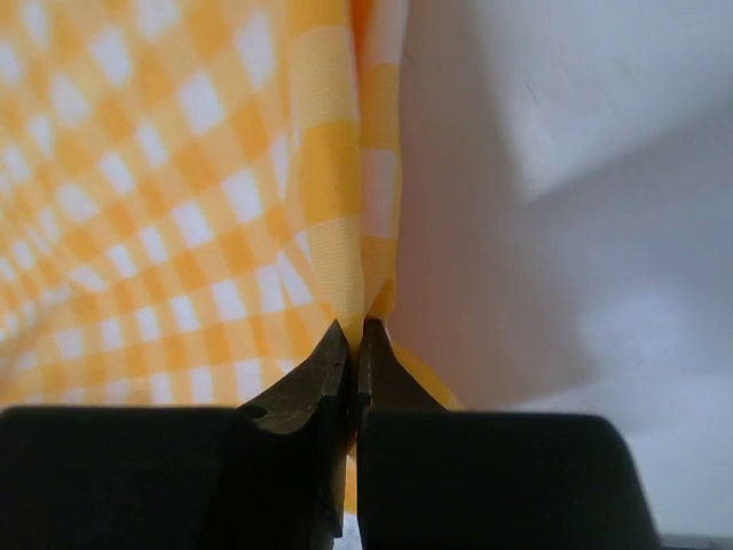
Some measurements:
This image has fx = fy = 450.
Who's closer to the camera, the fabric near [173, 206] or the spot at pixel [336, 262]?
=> Closer: the spot at pixel [336, 262]
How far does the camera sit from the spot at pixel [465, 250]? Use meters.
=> Depth: 0.194 m.
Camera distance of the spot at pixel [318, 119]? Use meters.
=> Depth: 0.138 m.
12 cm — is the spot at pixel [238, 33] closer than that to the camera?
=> no
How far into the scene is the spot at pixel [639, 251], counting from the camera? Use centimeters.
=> It's 16.0 cm away.
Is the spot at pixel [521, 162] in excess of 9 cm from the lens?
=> yes
